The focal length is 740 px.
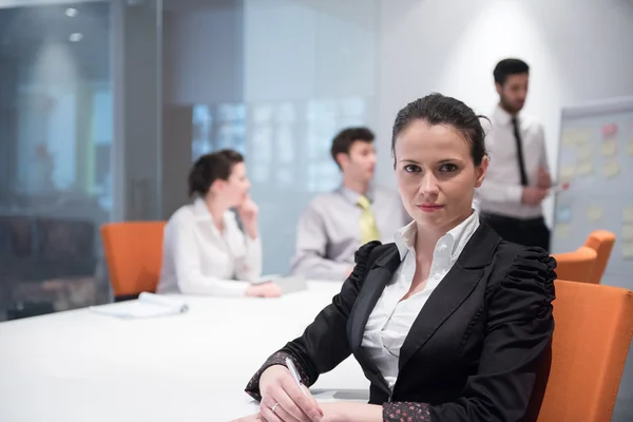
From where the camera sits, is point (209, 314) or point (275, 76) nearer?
point (209, 314)

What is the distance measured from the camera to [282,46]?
18.8 feet

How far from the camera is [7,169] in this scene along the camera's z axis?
459cm

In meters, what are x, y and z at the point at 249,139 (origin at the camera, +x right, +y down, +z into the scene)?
(-0.53, -0.57, 5.87)

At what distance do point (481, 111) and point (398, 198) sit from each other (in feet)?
2.97

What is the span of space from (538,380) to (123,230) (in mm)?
2674

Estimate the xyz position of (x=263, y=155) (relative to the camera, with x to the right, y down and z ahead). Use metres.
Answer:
(-0.42, -0.44, 5.84)

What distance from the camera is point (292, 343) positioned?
5.19 feet

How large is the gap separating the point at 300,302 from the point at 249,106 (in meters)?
3.16

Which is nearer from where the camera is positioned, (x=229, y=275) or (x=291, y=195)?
(x=229, y=275)

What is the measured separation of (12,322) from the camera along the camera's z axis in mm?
2586

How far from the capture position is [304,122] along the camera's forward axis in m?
5.71

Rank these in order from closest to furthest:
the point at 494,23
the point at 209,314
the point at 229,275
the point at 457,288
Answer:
the point at 457,288 < the point at 209,314 < the point at 229,275 < the point at 494,23

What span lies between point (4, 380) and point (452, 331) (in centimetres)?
114

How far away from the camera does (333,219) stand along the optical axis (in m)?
4.14

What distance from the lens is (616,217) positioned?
14.5 ft

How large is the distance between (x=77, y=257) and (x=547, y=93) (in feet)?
11.2

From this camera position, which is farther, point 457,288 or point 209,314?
point 209,314

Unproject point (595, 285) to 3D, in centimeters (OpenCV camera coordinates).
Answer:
(52, 14, 137)

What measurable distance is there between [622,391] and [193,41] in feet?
13.5

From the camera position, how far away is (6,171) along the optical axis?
4578mm

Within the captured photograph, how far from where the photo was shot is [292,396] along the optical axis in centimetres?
136

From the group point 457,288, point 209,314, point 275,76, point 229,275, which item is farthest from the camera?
point 275,76
